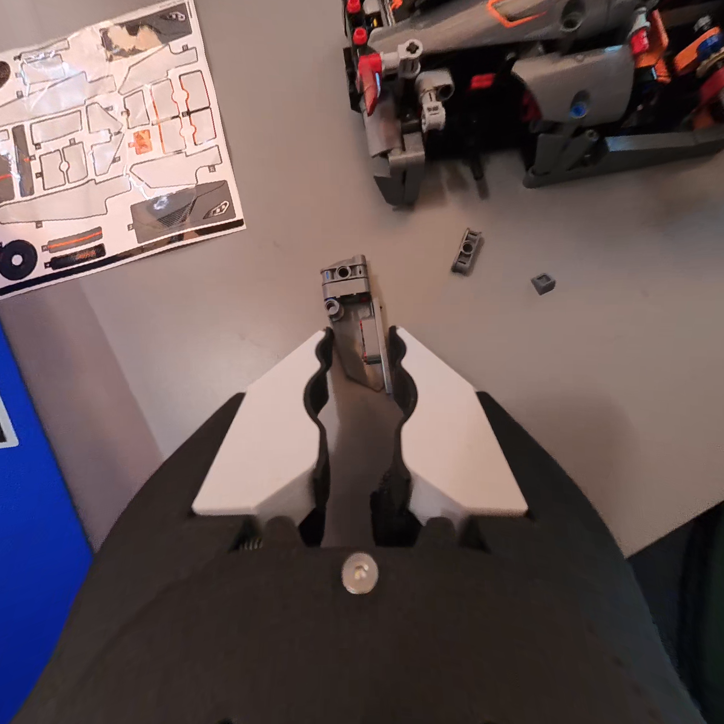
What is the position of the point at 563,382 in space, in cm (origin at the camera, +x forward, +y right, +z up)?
(14.9, 9.9, -1.0)

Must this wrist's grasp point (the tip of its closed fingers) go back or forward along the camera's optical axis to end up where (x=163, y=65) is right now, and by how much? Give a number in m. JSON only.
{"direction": "forward", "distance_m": 0.031}

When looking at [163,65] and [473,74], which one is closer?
[473,74]

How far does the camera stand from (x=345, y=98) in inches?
6.89

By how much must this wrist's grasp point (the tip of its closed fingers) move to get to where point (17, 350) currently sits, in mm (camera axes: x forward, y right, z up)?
(14, -188, -9)

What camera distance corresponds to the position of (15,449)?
0.459 ft

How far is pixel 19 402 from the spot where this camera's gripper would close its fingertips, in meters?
0.18

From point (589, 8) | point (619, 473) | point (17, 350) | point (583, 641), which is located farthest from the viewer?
point (17, 350)

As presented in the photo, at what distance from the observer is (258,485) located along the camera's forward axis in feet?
0.22

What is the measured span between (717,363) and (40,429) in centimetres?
33.8

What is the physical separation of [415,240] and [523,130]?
76 mm

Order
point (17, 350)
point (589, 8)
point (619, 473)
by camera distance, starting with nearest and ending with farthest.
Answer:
point (589, 8)
point (619, 473)
point (17, 350)

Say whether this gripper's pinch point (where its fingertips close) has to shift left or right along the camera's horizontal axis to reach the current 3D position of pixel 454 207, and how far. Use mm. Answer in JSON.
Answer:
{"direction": "right", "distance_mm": 49}

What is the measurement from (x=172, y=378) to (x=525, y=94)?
21.5cm

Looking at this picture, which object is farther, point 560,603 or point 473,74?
point 473,74

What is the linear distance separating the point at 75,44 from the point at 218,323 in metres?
0.21

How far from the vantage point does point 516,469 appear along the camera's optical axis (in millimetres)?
70

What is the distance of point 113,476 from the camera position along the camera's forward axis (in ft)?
0.51

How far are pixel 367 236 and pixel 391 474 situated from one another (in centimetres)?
12.4

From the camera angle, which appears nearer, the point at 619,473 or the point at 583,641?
the point at 583,641

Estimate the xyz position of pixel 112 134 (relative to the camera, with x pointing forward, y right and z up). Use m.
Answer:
(0.180, -0.148, 0.135)

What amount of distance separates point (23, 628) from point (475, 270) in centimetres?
23.7

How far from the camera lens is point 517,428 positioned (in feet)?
0.27

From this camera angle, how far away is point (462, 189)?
0.16m

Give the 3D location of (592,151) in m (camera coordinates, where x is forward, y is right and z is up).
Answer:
(0.152, 0.115, 0.105)

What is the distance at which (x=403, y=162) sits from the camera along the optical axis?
133mm

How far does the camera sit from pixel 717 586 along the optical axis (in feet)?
0.53
